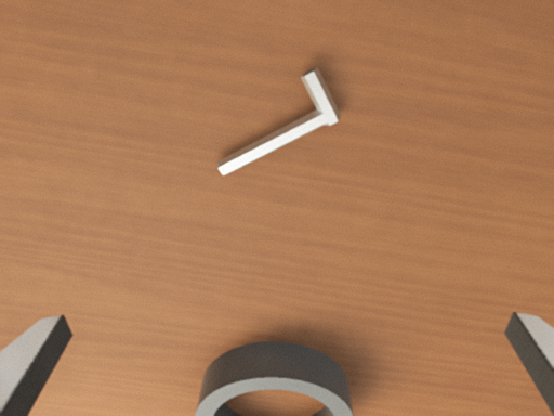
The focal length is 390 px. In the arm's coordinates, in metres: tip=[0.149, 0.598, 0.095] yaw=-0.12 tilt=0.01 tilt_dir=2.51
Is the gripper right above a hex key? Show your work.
Hex key: at (290, 130)
Spot straight below the gripper: (285, 159)
Error right in the picture ~ 0.002 m
Error up in the picture ~ 0.015 m
Picture right, in the arm's axes = (cos(yaw), sin(yaw)) = (cos(-0.12), sin(-0.12)) = (0.993, -0.120)
Picture up, in the arm's axes = (-sin(yaw), cos(yaw)) = (0.120, 0.993)
Move = error right * picture right + error up * picture up = 0.002 * (0.993, -0.120) + 0.015 * (0.120, 0.993) = (0.004, 0.015) m
Target = tip + move = (0.149, 0.598) + (0.004, 0.015) = (0.153, 0.613) m
Length of the move = sqrt(0.004**2 + 0.015**2) = 0.016 m
Lined up (within 0.02 m)? 0.016 < 0.02, so yes
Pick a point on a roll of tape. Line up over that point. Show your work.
Roll of tape: at (274, 373)
Spot straight below the gripper: (285, 159)
Error right in the picture ~ -0.007 m
Error up in the picture ~ -0.119 m
Picture right, in the arm's axes = (cos(yaw), sin(yaw)) = (cos(-0.12), sin(-0.12)) = (0.993, -0.120)
Picture up, in the arm's axes = (-sin(yaw), cos(yaw)) = (0.120, 0.993)
Move = error right * picture right + error up * picture up = -0.007 * (0.993, -0.120) + (-0.119) * (0.120, 0.993) = (-0.021, -0.117) m
Target = tip + move = (0.149, 0.598) + (-0.021, -0.117) = (0.128, 0.481) m
Length of the move = sqrt((-0.021)**2 + (-0.117)**2) = 0.119 m
Lined up before the move (within 0.02 m)? 0.119 >= 0.02, so no
